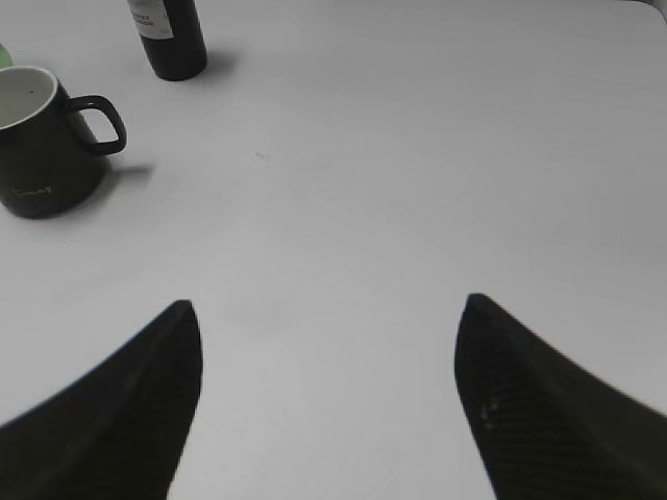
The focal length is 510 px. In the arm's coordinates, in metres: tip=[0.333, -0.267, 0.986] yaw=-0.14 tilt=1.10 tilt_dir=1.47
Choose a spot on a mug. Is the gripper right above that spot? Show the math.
Mug: pixel (54, 164)
Going straight down, the gripper lands: below the image
Offset right in the image ≈ -0.217 m
Offset up in the image ≈ 0.232 m
Image right, in the arm's axes = (cos(yaw), sin(yaw)) = (cos(-0.14), sin(-0.14)) = (0.990, -0.140)
Image up, in the arm's axes = (-sin(yaw), cos(yaw)) = (0.140, 0.990)
Move = offset right · image right + offset up · image up = -0.217 · (0.990, -0.140) + 0.232 · (0.140, 0.990) = (-0.182, 0.260) m
New position = tip + move = (0.333, -0.267) + (-0.182, 0.260) = (0.151, -0.007) m
Distance to move = √((-0.182)² + 0.260²) = 0.317 m
Lined up (within 0.02 m)? 0.317 ≥ 0.02, so no
